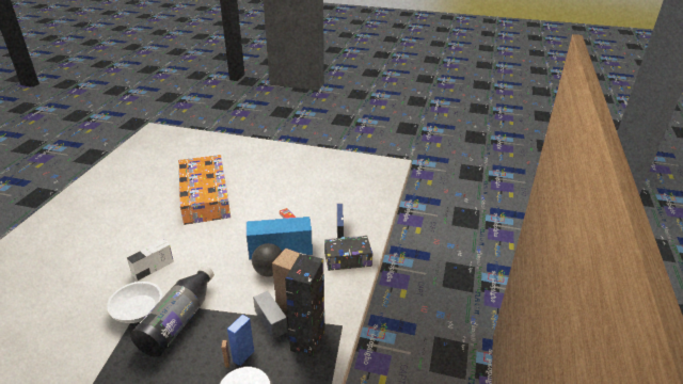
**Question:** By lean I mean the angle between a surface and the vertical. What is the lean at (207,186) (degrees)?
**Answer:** 90 deg

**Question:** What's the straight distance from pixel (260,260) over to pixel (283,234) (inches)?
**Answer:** 3.1in

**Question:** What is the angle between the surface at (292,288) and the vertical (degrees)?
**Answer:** 0 deg

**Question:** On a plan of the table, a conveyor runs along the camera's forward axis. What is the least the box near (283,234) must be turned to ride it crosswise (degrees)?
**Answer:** 8 deg

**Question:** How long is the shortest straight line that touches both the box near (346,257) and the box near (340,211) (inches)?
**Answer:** 0.7in

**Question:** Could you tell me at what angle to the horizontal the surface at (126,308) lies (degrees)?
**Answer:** 1 deg

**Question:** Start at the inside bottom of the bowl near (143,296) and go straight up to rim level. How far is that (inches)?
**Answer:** 0.8in

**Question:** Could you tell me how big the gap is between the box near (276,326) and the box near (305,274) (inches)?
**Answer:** 0.8in

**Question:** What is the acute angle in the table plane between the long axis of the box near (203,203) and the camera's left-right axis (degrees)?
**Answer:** 75 deg

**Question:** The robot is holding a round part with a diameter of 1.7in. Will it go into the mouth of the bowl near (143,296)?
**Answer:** yes

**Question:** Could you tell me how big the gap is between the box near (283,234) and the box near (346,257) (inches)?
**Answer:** 1.0in

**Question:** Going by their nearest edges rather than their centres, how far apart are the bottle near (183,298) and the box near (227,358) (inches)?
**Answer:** 3.7in

